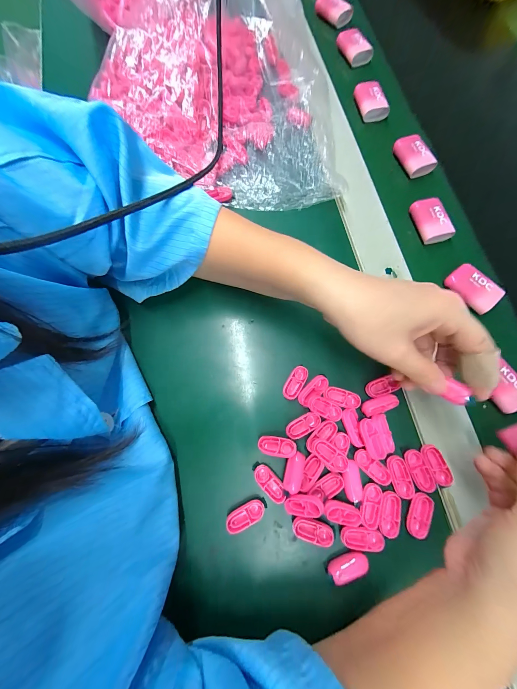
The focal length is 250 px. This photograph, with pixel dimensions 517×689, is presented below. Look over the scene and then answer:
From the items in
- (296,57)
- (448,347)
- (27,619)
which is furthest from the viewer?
(296,57)

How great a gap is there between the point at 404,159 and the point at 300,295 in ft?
0.86

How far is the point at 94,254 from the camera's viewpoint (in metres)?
0.19

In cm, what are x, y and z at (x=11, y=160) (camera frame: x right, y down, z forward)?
(-14.8, -11.0, 14.8)

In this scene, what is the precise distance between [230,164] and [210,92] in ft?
0.32

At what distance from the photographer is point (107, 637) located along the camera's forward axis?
0.14 m

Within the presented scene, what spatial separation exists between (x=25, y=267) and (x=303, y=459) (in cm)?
25.6

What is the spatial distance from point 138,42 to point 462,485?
57.6 cm

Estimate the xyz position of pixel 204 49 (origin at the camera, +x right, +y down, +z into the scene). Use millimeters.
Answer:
(-64, -351, 295)

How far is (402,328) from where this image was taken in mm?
161

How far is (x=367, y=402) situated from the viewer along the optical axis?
0.756ft

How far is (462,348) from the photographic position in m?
0.17

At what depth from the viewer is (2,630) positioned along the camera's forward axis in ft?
0.39

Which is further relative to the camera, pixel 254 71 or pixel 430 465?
pixel 254 71

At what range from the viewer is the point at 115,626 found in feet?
0.47

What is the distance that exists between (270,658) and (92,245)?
307 mm

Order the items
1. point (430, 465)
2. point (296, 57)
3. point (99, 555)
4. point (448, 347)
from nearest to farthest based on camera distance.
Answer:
point (99, 555)
point (448, 347)
point (430, 465)
point (296, 57)

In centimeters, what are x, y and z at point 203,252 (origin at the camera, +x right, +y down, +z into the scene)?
(-4.4, -7.5, 20.1)

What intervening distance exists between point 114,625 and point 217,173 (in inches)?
15.58

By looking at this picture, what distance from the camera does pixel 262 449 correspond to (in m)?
0.22

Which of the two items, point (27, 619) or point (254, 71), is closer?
point (27, 619)

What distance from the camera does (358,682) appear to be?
14.7cm

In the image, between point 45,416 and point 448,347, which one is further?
point 448,347
